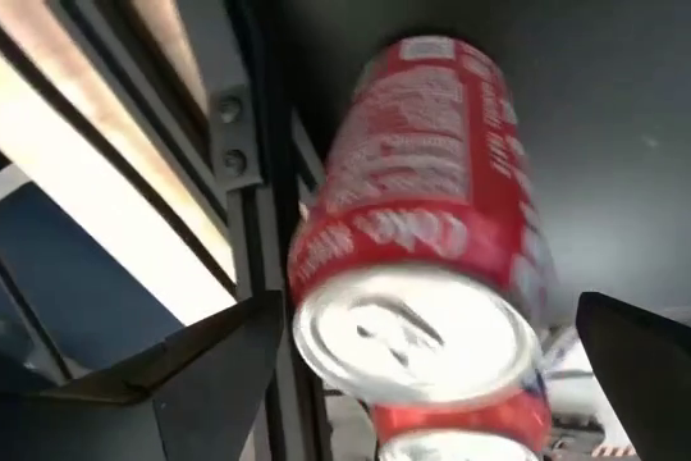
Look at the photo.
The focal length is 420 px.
How big is the sideways gap from the hand to the red soda can at column 413, row 256, and which way? left by 6 mm
How far do you have to raise or lower the gripper, in its own frame, to point straight at the red soda can at column 413, row 256? up by 22 mm
If I'm looking through this camera, how far away is the red soda can at column 413, row 256? approximately 84 mm
